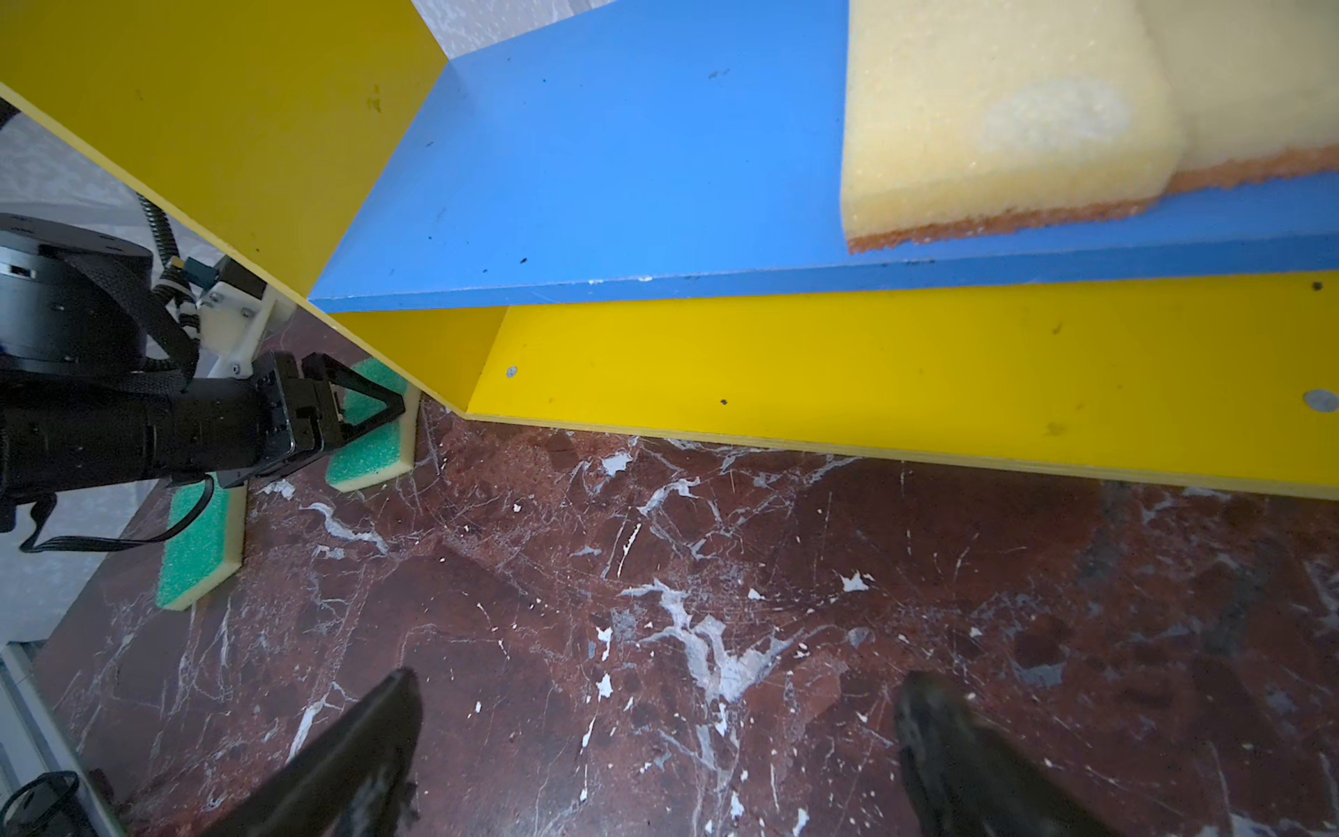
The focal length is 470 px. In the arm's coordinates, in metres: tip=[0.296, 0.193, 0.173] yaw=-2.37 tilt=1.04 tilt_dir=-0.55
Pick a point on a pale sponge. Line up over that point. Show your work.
Pale sponge: at (1015, 123)
Spot straight below the gripper: (776, 702)
Offset right in the picture ~ 0.100 m
Offset up in the picture ~ 0.115 m
Picture right, in the arm's axes = (cos(yaw), sin(yaw)) = (cos(-2.37), sin(-2.37)) = (-0.717, -0.697)
Picture up, in the arm's axes = (-sin(yaw), cos(yaw)) = (0.697, -0.717)
Move = offset right * picture right + offset up * picture up = 0.100 * (-0.717, -0.697) + 0.115 * (0.697, -0.717) = (0.008, -0.152) m
New position = tip + move = (0.296, 0.193) + (0.008, -0.152) = (0.304, 0.041) m
Length of the move = sqrt(0.008**2 + (-0.152)**2) = 0.152 m
Already lined up (within 0.02 m)? 0.152 >= 0.02, so no
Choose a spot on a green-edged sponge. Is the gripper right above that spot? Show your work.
Green-edged sponge: at (374, 460)
Spot straight below the gripper: (776, 702)
Offset right in the picture ~ -0.289 m
Offset up in the picture ~ 0.159 m
Picture right, in the arm's axes = (cos(yaw), sin(yaw)) = (cos(-2.37), sin(-2.37)) = (-0.717, -0.697)
Picture up, in the arm's axes = (-sin(yaw), cos(yaw)) = (0.697, -0.717)
Move = offset right * picture right + offset up * picture up = -0.289 * (-0.717, -0.697) + 0.159 * (0.697, -0.717) = (0.318, 0.087) m
New position = tip + move = (0.296, 0.193) + (0.318, 0.087) = (0.614, 0.280) m
Length of the move = sqrt(0.318**2 + 0.087**2) = 0.330 m
Lined up (within 0.02 m)? 0.330 >= 0.02, so no
